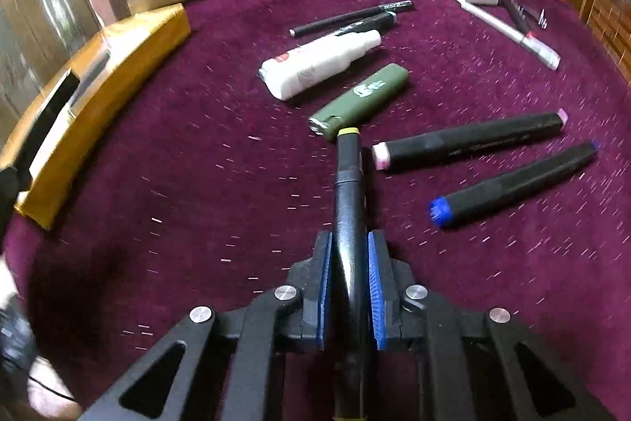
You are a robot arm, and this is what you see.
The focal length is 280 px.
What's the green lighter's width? Width-wise, the green lighter comes in at 0.022 m.
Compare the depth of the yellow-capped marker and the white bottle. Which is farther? In terms of distance to the camera, between the yellow-capped marker and the white bottle the larger belongs to the white bottle.
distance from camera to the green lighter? The image puts the green lighter at a depth of 0.170 m.
